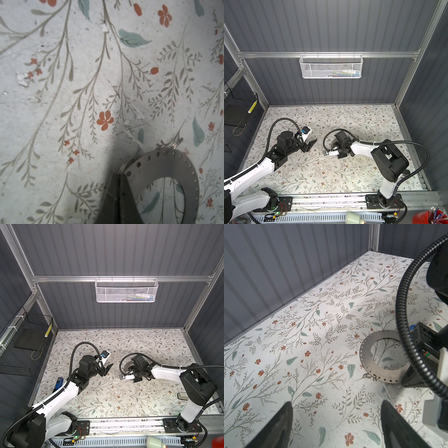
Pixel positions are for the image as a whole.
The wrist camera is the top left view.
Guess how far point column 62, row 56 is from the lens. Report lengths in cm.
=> roughly 8.7 centimeters
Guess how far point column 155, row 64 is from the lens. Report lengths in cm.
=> roughly 11.3 centimeters
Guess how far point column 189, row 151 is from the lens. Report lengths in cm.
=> roughly 14.0 centimeters
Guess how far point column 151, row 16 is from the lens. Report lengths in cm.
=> roughly 10.7 centimeters
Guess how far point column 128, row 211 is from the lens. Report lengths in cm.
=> roughly 6.1 centimeters
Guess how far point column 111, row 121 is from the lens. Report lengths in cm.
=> roughly 10.4 centimeters
